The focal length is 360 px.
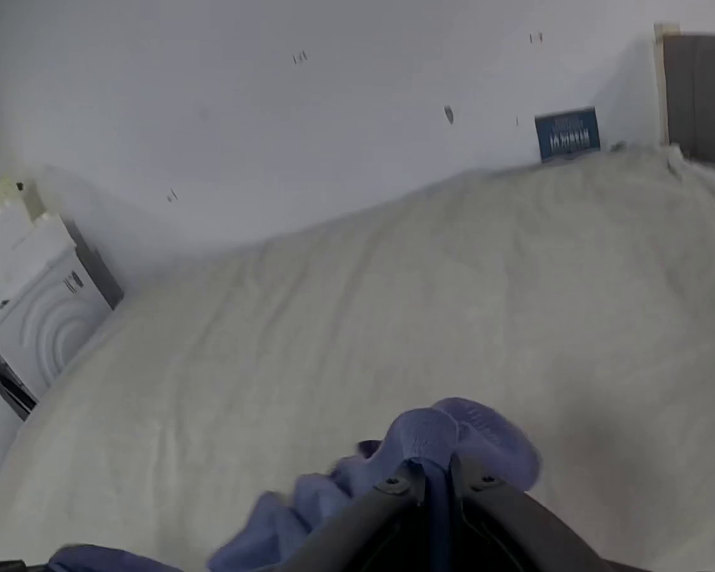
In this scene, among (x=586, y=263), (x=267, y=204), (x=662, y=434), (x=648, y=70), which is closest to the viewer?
(x=662, y=434)

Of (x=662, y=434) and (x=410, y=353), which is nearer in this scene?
(x=662, y=434)

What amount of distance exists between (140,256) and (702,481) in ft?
5.835

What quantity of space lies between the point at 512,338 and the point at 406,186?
0.732 metres

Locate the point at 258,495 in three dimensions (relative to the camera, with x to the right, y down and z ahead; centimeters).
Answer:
(-12.5, 23.1, 36.0)

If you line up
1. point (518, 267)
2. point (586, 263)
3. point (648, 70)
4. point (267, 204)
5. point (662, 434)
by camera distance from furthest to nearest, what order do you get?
point (267, 204) → point (648, 70) → point (518, 267) → point (586, 263) → point (662, 434)

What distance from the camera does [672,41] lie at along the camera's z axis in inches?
18.96

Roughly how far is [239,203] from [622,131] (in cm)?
120.8

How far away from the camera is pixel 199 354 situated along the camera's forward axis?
67.7cm

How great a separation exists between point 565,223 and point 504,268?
15.4cm

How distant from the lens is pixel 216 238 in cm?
127.8

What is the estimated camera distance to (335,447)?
0.373 m

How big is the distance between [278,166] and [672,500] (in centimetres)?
116.2

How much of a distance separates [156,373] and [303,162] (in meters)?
0.700

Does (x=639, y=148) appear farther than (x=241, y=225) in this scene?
No

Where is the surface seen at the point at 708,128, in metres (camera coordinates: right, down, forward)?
(0.691, -0.352, 0.442)

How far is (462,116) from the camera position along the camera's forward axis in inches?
34.49

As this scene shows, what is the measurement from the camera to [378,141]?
97.0cm

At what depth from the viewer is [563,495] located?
0.224 m

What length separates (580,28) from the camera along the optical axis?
653mm

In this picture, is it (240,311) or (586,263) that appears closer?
(586,263)

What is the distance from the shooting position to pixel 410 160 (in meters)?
0.980

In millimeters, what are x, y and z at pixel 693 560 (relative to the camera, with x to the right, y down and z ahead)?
(226, 203, 123)
